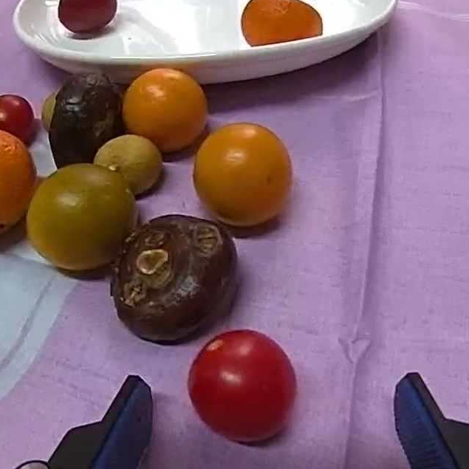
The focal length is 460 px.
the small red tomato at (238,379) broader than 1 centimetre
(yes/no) Yes.
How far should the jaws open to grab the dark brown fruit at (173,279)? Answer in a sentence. Side to side, the width of the dark brown fruit at (173,279) is about 4.0 centimetres.
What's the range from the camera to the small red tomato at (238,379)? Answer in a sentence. The camera sees the small red tomato at (238,379) at a depth of 11.3 centimetres.
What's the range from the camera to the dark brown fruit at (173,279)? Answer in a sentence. The z-distance from the camera to the dark brown fruit at (173,279) is 13.2 centimetres.
